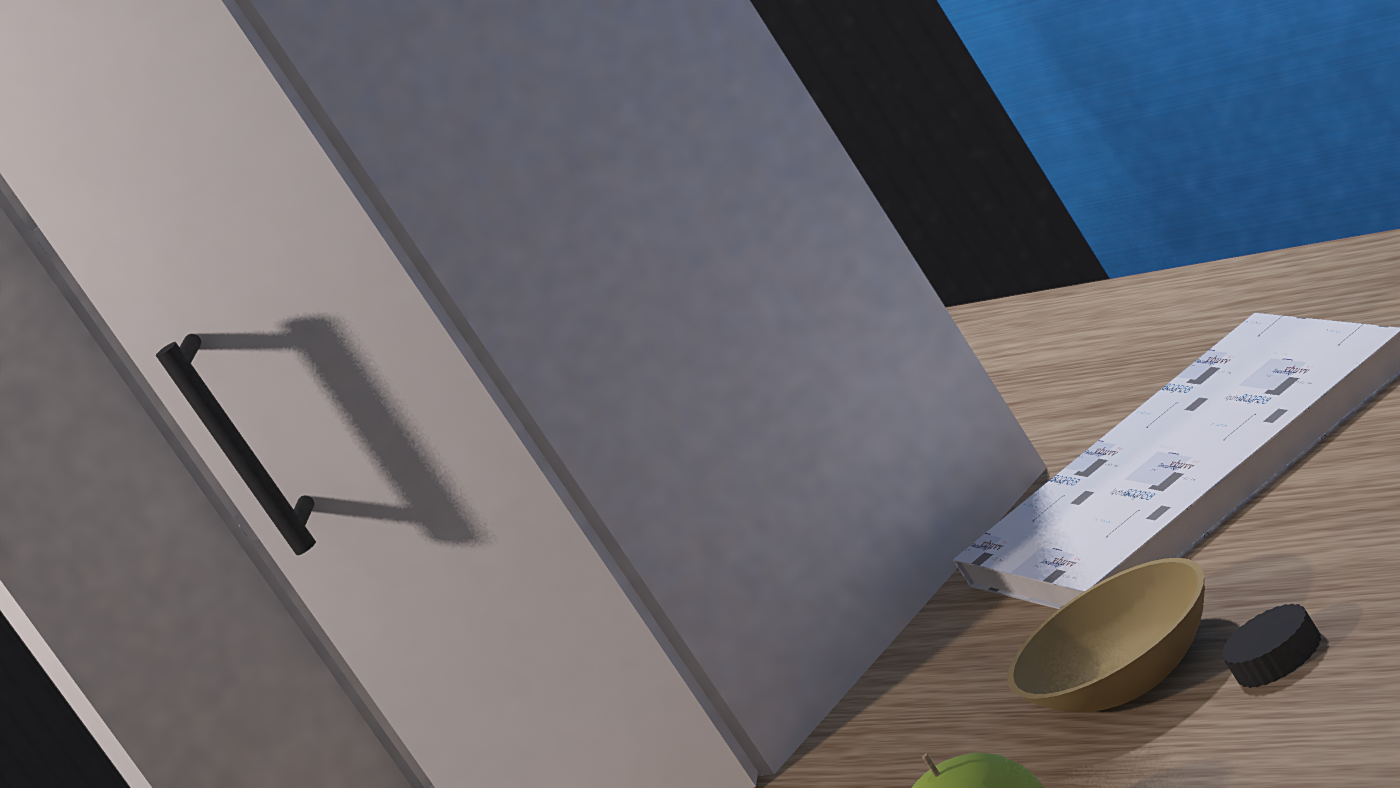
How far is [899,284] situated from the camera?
6.678ft

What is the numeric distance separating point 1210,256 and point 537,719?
74.7cm

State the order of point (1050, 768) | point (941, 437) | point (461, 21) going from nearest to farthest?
point (1050, 768) → point (461, 21) → point (941, 437)

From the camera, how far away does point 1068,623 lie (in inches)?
72.50

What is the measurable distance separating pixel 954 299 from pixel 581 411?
2992mm

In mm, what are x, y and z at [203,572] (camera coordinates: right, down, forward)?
(-247, 89, 2080)

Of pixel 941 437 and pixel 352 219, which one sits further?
pixel 941 437

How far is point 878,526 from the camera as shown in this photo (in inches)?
78.90

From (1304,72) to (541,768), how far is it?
69.5 cm

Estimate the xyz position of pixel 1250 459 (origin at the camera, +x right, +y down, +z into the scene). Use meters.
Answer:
(0.251, 0.030, 1.901)

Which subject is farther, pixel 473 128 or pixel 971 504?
pixel 971 504

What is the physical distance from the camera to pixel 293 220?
184.6 cm

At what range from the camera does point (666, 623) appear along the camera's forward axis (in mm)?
1919

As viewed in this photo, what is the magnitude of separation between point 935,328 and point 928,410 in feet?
0.137

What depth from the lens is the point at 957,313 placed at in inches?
93.15

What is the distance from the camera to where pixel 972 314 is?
2.349m

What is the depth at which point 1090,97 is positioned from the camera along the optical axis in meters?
2.509

